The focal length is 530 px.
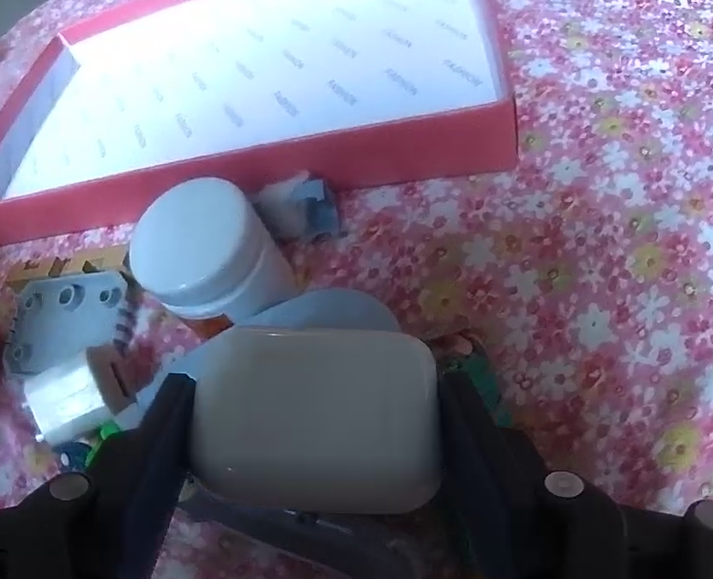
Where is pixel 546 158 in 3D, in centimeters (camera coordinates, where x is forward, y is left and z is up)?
(18.1, -7.1, 4.7)

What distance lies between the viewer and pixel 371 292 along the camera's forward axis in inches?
6.64

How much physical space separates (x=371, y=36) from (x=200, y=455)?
0.708 ft

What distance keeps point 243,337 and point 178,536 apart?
74 millimetres

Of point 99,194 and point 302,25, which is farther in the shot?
point 302,25

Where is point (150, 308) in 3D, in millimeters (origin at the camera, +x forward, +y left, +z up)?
(187, 77, -8)

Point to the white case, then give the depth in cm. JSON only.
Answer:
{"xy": [314, 413], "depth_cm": 10.4}

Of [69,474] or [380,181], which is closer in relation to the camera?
[69,474]

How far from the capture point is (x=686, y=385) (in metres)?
0.126

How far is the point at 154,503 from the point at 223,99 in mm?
210

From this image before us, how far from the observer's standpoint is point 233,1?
0.288m

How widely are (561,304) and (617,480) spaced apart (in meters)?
0.055

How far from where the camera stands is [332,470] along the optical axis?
0.324ft

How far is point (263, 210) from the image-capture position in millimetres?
178

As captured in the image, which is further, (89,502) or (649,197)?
(649,197)

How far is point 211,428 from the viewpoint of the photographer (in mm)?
103

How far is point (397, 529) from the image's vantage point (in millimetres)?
130

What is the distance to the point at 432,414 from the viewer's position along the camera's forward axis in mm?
105
